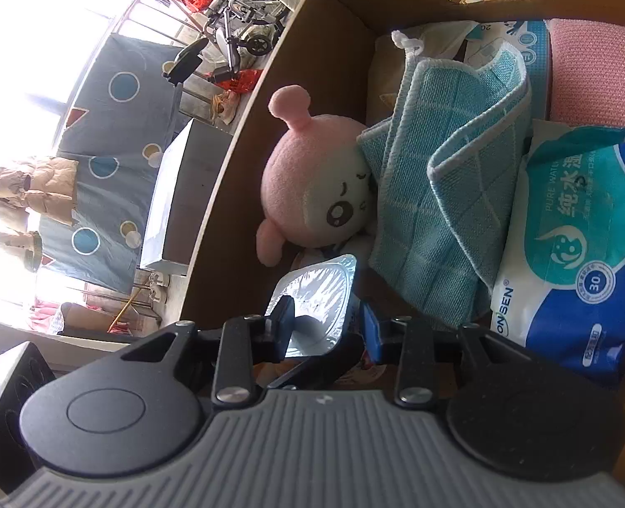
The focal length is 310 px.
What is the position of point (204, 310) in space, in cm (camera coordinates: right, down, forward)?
(-8.6, 4.5, 23.6)

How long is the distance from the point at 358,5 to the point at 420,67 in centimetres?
14.5

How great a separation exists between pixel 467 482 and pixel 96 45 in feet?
8.82

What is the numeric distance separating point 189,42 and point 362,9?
238.7 centimetres

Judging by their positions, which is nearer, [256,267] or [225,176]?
[225,176]

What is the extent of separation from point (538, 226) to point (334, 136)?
12.4 cm

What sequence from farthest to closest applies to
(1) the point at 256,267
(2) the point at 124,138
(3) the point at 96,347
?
1. (2) the point at 124,138
2. (3) the point at 96,347
3. (1) the point at 256,267

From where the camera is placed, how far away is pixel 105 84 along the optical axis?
1593mm

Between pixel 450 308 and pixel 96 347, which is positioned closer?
pixel 450 308

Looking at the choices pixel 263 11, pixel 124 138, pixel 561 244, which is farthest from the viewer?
pixel 124 138

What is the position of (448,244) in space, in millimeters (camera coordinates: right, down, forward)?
(71, -5, 152)

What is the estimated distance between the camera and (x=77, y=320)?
1534mm

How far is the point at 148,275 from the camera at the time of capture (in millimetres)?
2257

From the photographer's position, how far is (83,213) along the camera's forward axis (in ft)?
5.80

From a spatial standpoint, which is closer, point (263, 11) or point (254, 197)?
point (254, 197)

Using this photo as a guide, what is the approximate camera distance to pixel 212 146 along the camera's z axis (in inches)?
46.56

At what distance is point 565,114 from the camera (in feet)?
0.39

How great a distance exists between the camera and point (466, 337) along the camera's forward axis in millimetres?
79

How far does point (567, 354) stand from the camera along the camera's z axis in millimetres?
95

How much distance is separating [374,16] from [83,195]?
2.26m

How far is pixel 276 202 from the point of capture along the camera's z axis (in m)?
0.20

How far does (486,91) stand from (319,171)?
106 millimetres

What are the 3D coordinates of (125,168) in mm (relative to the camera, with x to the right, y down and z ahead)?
(-1338, -578, 1876)
